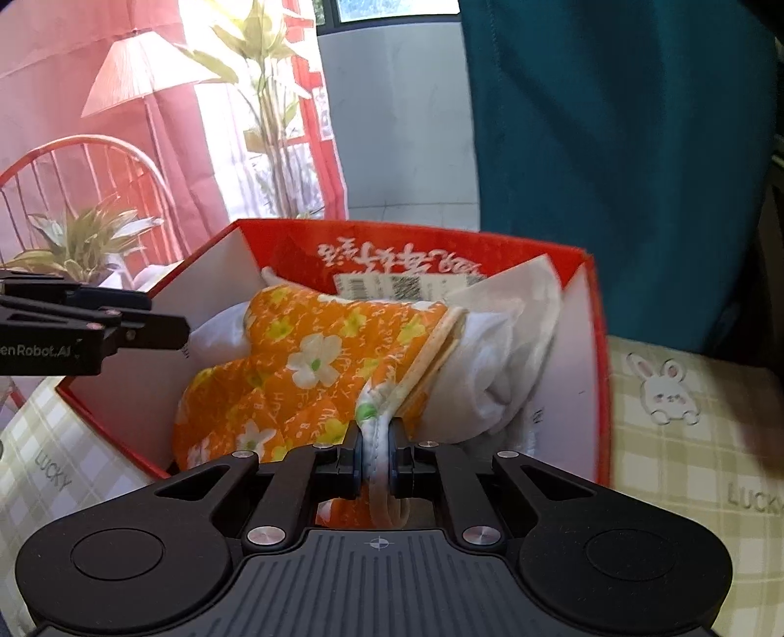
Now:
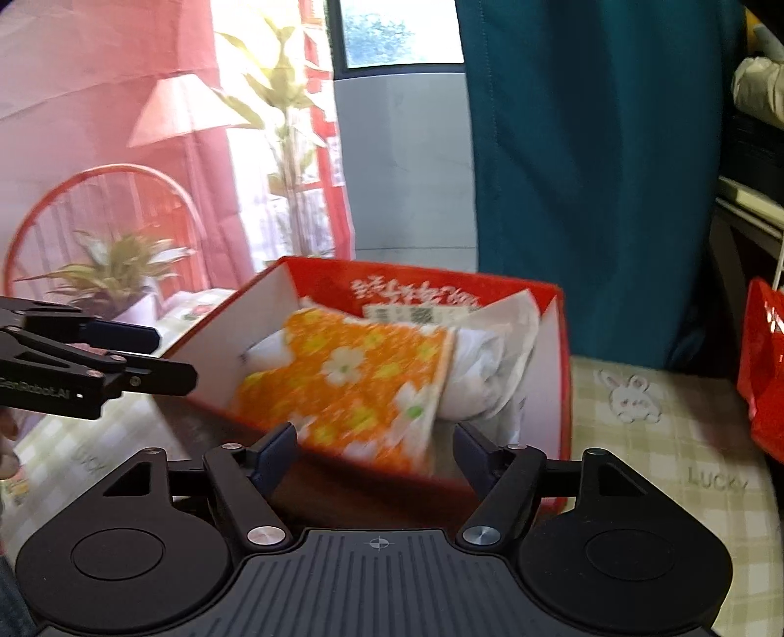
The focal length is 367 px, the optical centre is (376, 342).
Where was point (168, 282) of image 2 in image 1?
[135, 257]
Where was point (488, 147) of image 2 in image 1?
[489, 74]
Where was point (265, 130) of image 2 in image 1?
[239, 84]
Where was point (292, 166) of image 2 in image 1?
[272, 121]
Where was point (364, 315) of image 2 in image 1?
[336, 287]
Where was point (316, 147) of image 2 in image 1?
[300, 99]
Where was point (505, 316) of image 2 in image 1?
[516, 290]
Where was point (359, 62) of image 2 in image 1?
[353, 16]
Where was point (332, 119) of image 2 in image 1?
[317, 69]
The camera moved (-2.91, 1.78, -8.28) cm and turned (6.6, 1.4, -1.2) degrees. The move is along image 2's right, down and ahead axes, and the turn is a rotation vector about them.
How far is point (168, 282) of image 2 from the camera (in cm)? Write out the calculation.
Same point in image 1: (135, 257)
Lens distortion: too large to triangulate
Depth by eye ≈ 59.3 cm
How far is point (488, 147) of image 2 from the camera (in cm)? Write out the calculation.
Same point in image 1: (489, 74)
Lens distortion: too large to triangulate
Depth by eye ≈ 34.9 cm
